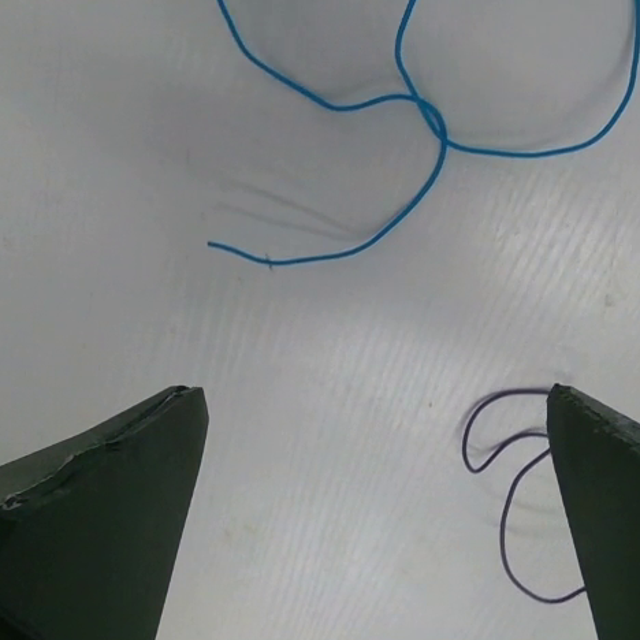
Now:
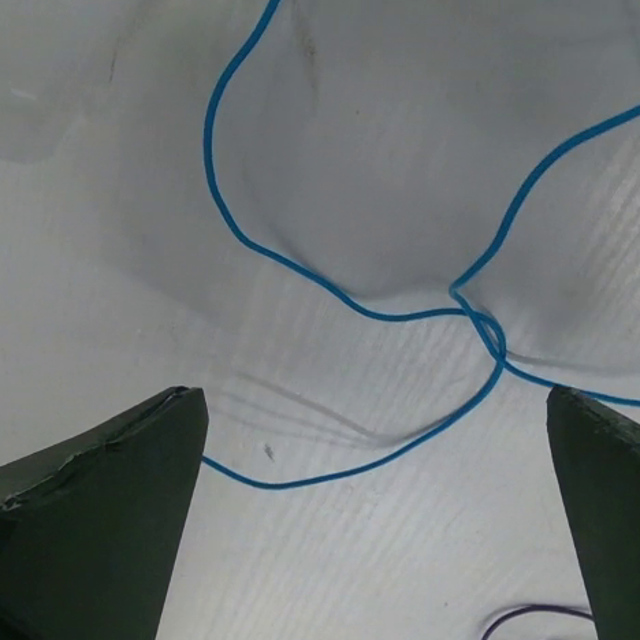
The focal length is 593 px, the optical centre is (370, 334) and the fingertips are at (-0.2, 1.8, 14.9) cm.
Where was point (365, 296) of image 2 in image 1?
[330, 95]
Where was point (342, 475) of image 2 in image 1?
[327, 264]
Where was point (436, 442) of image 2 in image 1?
[401, 229]
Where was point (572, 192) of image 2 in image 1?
out of view
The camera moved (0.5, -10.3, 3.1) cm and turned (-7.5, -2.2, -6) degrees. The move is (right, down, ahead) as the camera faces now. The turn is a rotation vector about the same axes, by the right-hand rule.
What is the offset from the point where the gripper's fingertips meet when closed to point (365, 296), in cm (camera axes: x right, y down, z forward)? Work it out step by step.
Match in image 1: (330, 95)
Lens distortion: small
Corrected for the turn = (330, 95) rotated by (7.5, 2.2, 6) degrees = (382, -2)
Disparity in y = -2 - 296 = -298 px
Pixels from centre = -2 - 334 = -336 px
Depth = (focal length * move down - pixels from centre * move ahead) / disparity = (593 * (-10.3) - (-336) * 3.1) / (-298) = (-6107.9 - (-1041.6)) / (-298) = -5066.3 / (-298) = 17.0 cm
Right of the camera = (x - centre x) * depth / focal length = (365 - 370) * 17.0 / 593 = -0.1 cm
Down from the camera = (y - centre y) * depth / focal length = (296 - 334) * 17.0 / 593 = -1.1 cm
Offset = (right, down, depth) - fingertips = (-0.1, -1.1, 17.0) - (-0.2, 1.8, 14.9) = (0.1, -2.9, 2.1) cm
Between the fingers? no
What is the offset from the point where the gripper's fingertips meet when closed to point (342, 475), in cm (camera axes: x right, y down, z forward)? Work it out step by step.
Match in image 1: (327, 264)
Lens distortion: small
Corrected for the turn = (327, 264) rotated by (7.5, 2.2, 6) degrees = (361, 181)
Disparity in y = 181 - 475 = -294 px
Pixels from centre = 181 - 334 = -153 px
Depth = (focal length * move down - pixels from centre * move ahead) / disparity = (593 * (-10.3) - (-153) * 3.1) / (-294) = (-6107.9 - (-474.3)) / (-294) = -5633.6 / (-294) = 19.2 cm
Right of the camera = (x - centre x) * depth / focal length = (342 - 370) * 19.2 / 593 = -0.9 cm
Down from the camera = (y - centre y) * depth / focal length = (475 - 334) * 19.2 / 593 = 4.6 cm
Offset = (right, down, depth) - fingertips = (-0.9, 4.6, 19.2) - (-0.2, 1.8, 14.9) = (-0.7, 2.8, 4.3) cm
Between the fingers? no
